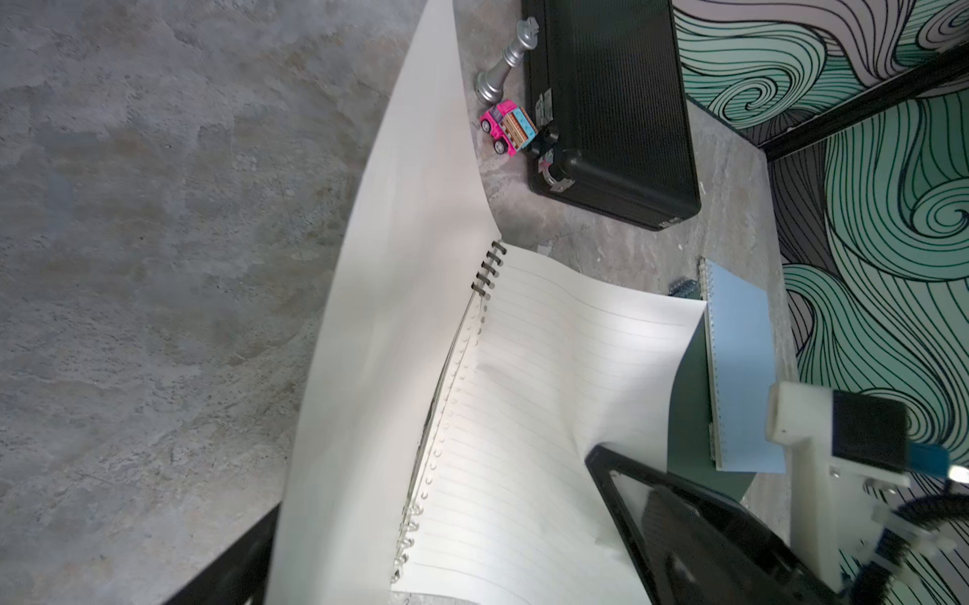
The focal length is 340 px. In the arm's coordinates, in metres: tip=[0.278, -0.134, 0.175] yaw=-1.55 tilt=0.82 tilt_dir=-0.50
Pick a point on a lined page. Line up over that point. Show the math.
Lined page: at (492, 528)
Going straight down, the gripper lands at: (365, 434)
Gap right in the image: about 0.090 m
Gap up in the image: about -0.063 m
Image right, in the arm's axes = (cos(yaw), sin(yaw)) = (cos(-1.55), sin(-1.55)) = (0.021, -1.000)
Image up, in the arm's axes = (-sin(yaw), cos(yaw)) = (1.000, 0.021)
Move = gap right * image right + gap up * image up = 0.090 * (0.021, -1.000) + (-0.063) * (1.000, 0.021) = (-0.061, -0.091) m
New position = tip + move = (0.278, -0.134) + (-0.061, -0.091) = (0.217, -0.225) m
Length of the move = sqrt((-0.061)^2 + (-0.091)^2) = 0.110 m
Lined up before moving (within 0.02 m)? 0.110 >= 0.02, so no
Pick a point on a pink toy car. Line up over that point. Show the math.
Pink toy car: at (506, 122)
Going straight down, the gripper lands at: (365, 434)
Gap right in the image: about 0.102 m
Gap up in the image: about 0.255 m
Image right, in the arm's axes = (cos(yaw), sin(yaw)) = (cos(-1.55), sin(-1.55)) = (0.021, -1.000)
Image up, in the arm's axes = (-sin(yaw), cos(yaw)) = (1.000, 0.021)
Move = gap right * image right + gap up * image up = 0.102 * (0.021, -1.000) + 0.255 * (1.000, 0.021) = (0.257, -0.097) m
New position = tip + move = (0.278, -0.134) + (0.257, -0.097) = (0.535, -0.231) m
Length of the move = sqrt(0.257^2 + (-0.097)^2) = 0.275 m
Lined up before moving (within 0.02 m)? 0.275 >= 0.02, so no
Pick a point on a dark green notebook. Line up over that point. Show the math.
Dark green notebook: at (691, 414)
Going straight down, the gripper lands at: (365, 434)
Gap right in the image: about 0.387 m
Gap up in the image: about 0.000 m
Image right, in the arm's axes = (cos(yaw), sin(yaw)) = (cos(-1.55), sin(-1.55)) = (0.021, -1.000)
Image up, in the arm's axes = (-sin(yaw), cos(yaw)) = (1.000, 0.021)
Move = gap right * image right + gap up * image up = 0.387 * (0.021, -1.000) + 0.000 * (1.000, 0.021) = (0.008, -0.387) m
New position = tip + move = (0.278, -0.134) + (0.008, -0.387) = (0.286, -0.521) m
Length of the move = sqrt(0.008^2 + (-0.387)^2) = 0.387 m
Lined up before moving (within 0.02 m)? 0.387 >= 0.02, so no
